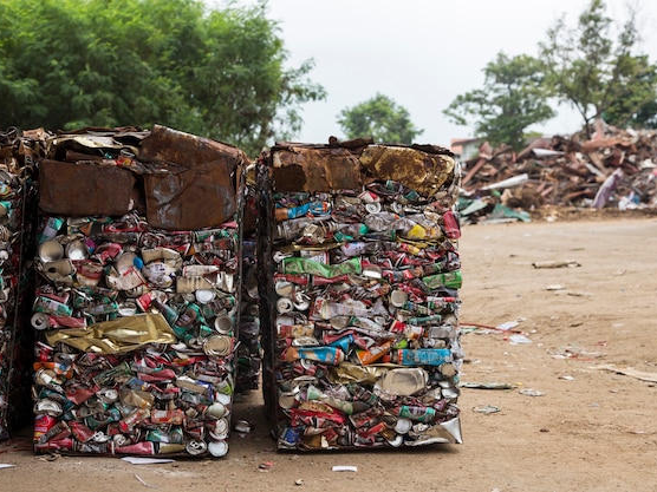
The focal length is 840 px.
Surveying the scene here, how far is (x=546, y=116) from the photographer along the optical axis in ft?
154

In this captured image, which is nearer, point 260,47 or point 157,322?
point 157,322

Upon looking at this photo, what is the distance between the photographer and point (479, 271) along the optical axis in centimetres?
1227

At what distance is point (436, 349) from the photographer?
4494 millimetres

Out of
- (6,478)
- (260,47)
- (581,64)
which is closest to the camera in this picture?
(6,478)

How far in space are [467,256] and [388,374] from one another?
10.1 meters

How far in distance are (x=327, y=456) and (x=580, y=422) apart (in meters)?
1.77

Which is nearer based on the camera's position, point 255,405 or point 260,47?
point 255,405

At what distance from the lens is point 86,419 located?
4.25m

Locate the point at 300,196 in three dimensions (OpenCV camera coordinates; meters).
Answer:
(-0.14, -0.26, 4.37)

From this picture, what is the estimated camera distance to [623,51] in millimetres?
39874

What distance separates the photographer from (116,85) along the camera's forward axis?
69.8ft

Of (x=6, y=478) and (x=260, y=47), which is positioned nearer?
(x=6, y=478)

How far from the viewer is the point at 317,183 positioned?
172 inches

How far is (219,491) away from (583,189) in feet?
88.8

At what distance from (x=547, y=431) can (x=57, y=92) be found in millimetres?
18113

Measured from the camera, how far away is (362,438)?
14.6 feet

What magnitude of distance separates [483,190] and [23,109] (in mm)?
14398

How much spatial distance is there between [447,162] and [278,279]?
43.0 inches

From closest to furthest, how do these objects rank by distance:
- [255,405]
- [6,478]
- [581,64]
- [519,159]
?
[6,478], [255,405], [519,159], [581,64]

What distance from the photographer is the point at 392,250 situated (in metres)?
4.44

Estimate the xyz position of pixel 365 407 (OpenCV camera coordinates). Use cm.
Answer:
(20, 85, 443)

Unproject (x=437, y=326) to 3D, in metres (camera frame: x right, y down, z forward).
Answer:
(0.59, 0.43, 4.49)
